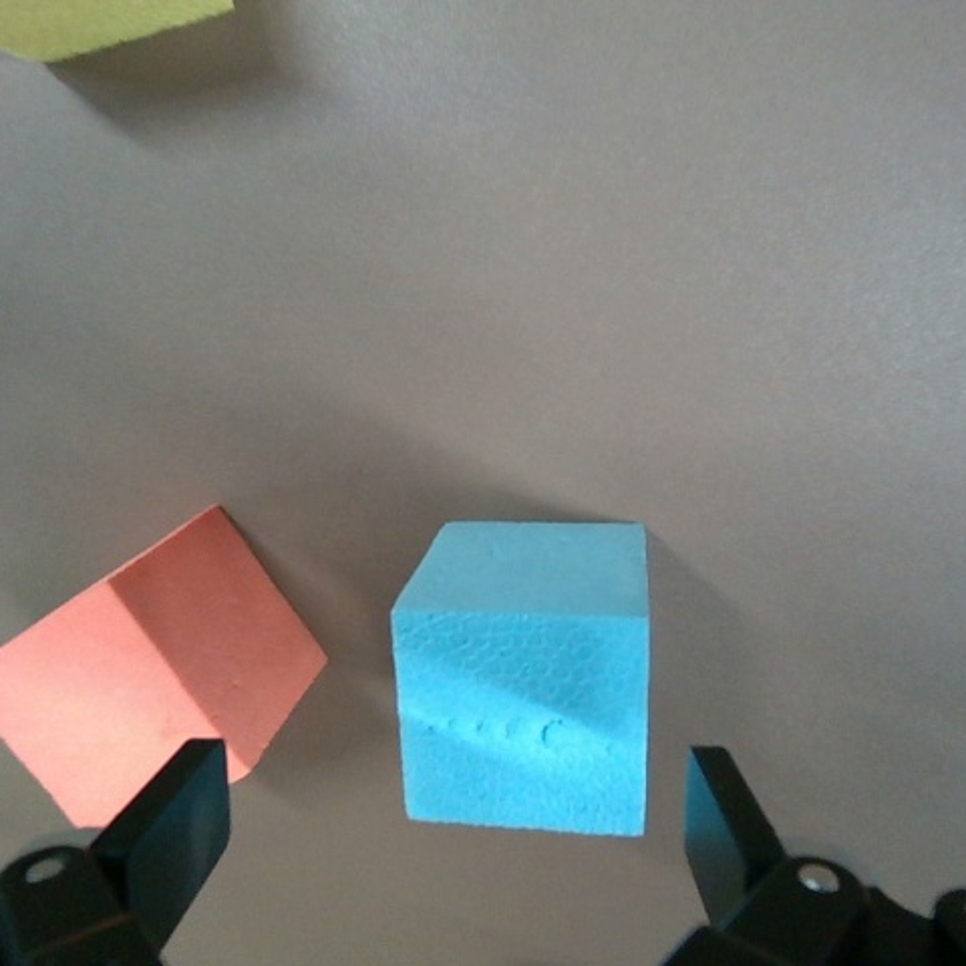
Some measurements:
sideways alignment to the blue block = Right by 0.5 inches.
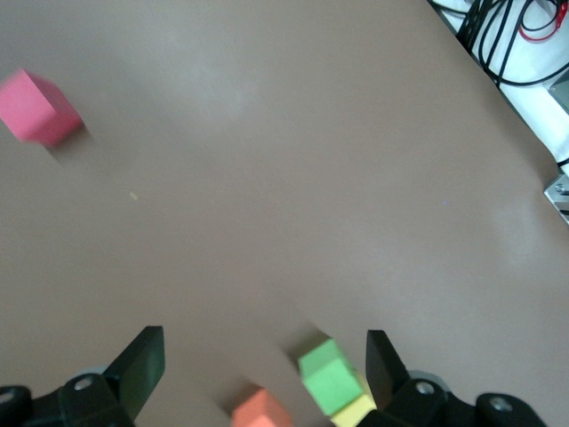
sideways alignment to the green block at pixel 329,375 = Right by 2.6 inches.
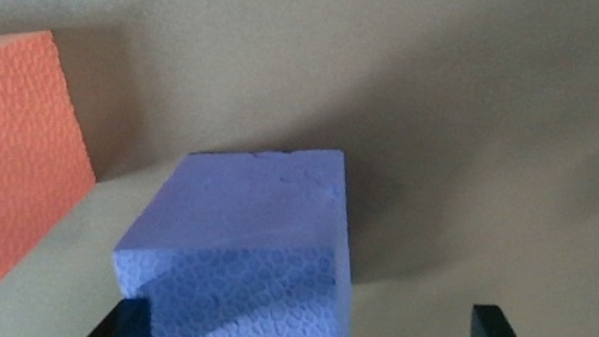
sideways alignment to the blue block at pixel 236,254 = Left by 0.7 inches.
